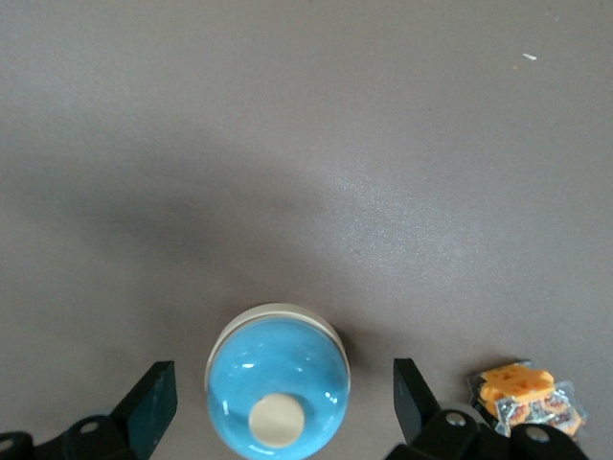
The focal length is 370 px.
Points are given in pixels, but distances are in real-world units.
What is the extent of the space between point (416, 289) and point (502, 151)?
0.246ft

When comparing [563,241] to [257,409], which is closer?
[257,409]

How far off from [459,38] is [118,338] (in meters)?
0.207

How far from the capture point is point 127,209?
166 millimetres

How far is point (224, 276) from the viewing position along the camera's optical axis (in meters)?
0.169

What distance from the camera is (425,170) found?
0.556ft

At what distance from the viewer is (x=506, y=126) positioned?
16.9cm

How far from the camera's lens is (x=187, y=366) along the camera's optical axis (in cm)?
17.0

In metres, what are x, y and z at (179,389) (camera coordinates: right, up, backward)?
(-0.060, -0.073, -0.171)

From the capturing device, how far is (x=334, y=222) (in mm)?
169

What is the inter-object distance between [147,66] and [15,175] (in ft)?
0.251

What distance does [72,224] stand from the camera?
16.6cm

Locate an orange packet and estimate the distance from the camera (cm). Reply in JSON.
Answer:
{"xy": [522, 394], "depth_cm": 14.9}

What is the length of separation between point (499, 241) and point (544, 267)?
2.5 cm

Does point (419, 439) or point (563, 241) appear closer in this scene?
point (419, 439)

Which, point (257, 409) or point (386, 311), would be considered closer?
point (257, 409)

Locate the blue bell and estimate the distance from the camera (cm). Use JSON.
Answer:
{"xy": [278, 394], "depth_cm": 13.3}

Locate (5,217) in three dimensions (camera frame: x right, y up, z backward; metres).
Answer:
(-0.136, 0.006, -0.165)

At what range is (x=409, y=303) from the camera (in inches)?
6.76
